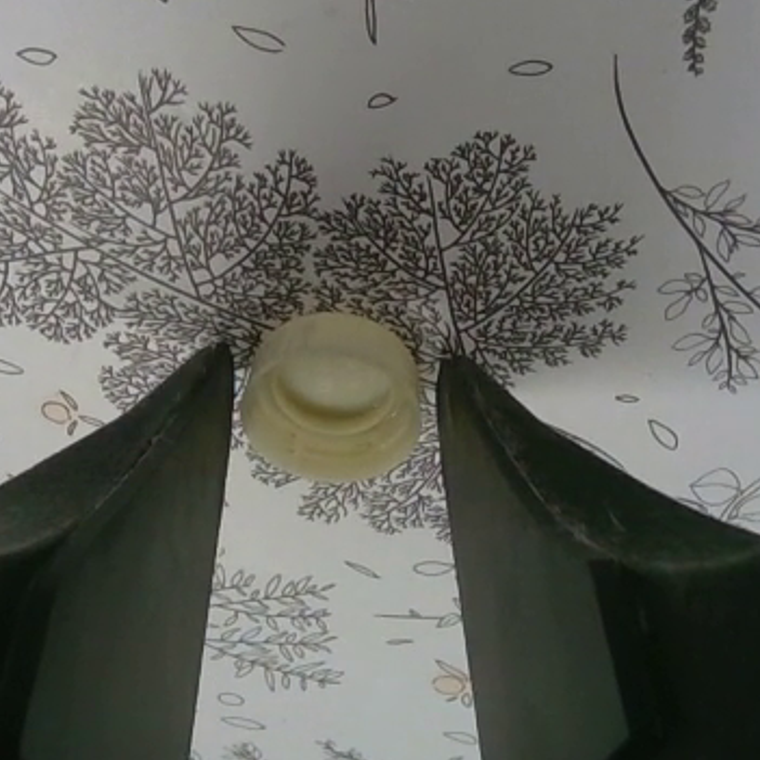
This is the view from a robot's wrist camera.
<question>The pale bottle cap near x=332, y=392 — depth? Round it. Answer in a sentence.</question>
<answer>In camera coordinates, the pale bottle cap near x=332, y=392 has a depth of 15 cm.</answer>
